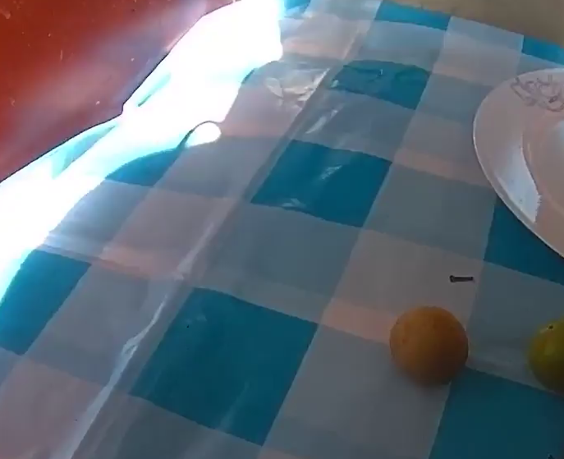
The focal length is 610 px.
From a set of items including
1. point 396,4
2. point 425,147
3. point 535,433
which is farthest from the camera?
point 396,4

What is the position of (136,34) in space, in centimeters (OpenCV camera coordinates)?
(-9.2, -13.1, 38.2)

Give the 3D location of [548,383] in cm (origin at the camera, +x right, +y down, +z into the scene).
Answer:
(10.0, 5.3, 20.7)

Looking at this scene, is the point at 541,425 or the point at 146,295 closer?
the point at 541,425

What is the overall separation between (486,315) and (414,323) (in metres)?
0.05

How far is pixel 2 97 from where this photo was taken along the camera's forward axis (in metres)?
0.29

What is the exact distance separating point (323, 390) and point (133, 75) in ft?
0.86

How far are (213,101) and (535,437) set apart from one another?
0.850 feet

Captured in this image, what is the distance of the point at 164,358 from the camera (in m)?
0.23

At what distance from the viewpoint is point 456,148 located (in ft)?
1.05

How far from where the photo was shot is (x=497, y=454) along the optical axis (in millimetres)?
197

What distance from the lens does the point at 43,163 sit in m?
0.32

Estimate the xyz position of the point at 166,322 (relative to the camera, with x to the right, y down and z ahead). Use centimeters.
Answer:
(-4.7, 3.8, 24.6)

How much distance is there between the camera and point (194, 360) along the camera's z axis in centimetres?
23.2

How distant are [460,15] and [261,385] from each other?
1.160ft

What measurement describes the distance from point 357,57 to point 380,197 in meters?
0.14

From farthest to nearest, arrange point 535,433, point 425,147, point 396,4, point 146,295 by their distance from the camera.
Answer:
point 396,4 → point 425,147 → point 146,295 → point 535,433

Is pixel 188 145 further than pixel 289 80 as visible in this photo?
No

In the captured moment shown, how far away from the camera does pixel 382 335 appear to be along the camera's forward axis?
236 mm

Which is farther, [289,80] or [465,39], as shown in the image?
[465,39]

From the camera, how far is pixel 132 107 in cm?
37.1

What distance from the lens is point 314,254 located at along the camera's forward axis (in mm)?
268

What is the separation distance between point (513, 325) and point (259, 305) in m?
0.10
